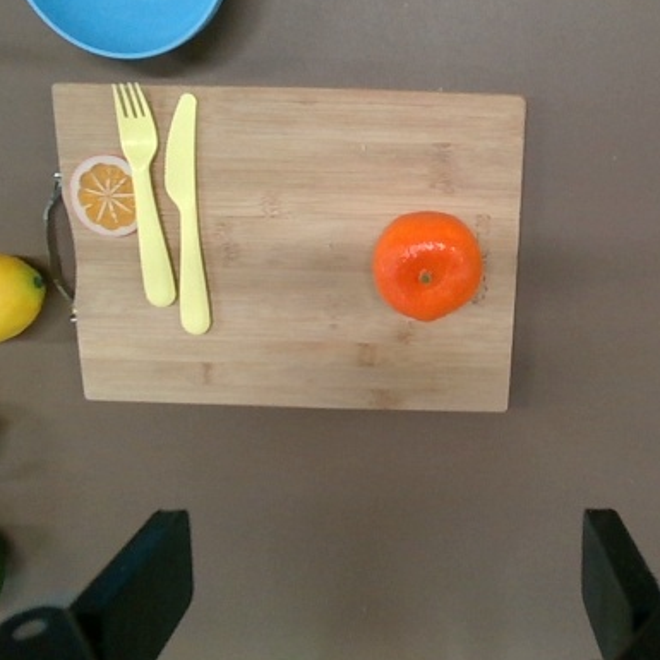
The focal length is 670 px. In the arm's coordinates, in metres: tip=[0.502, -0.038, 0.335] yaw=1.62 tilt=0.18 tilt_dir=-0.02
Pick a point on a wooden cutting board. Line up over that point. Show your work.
Wooden cutting board: at (306, 170)
Spot straight below the gripper: (419, 256)
Error right in the picture ≈ -0.081 m
Error up in the picture ≈ 0.050 m
Picture right, in the arm's axes = (cos(yaw), sin(yaw)) = (cos(1.62), sin(1.62)) = (-0.049, 0.999)
Picture up, in the arm's axes = (-sin(yaw), cos(yaw)) = (-0.999, -0.049)
Move = error right × picture right + error up × picture up = -0.081 × (-0.049, 0.999) + 0.050 × (-0.999, -0.049) = (-0.046, -0.083) m
Target = tip + move = (0.502, -0.038) + (-0.046, -0.083) = (0.456, -0.121) m
Distance to move = √((-0.046)² + (-0.083)²) = 0.095 m
Lined up to begin with (within 0.02 m)? 0.095 ≥ 0.02, so no
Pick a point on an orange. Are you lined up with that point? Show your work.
Orange: at (427, 258)
Spot straight below the gripper: (419, 256)
Error right in the picture ≈ 0.006 m
Error up in the picture ≈ -0.001 m
Picture right, in the arm's axes = (cos(yaw), sin(yaw)) = (cos(1.62), sin(1.62)) = (-0.049, 0.999)
Picture up, in the arm's axes = (-sin(yaw), cos(yaw)) = (-0.999, -0.049)
Move = error right × picture right + error up × picture up = 0.006 × (-0.049, 0.999) + (-0.001) × (-0.999, -0.049) = (0.001, 0.006) m
Target = tip + move = (0.502, -0.038) + (0.001, 0.006) = (0.503, -0.032) m
Distance to move = √(0.001² + 0.006²) = 0.006 m
Lined up (within 0.02 m)? 0.006 < 0.02, so yes
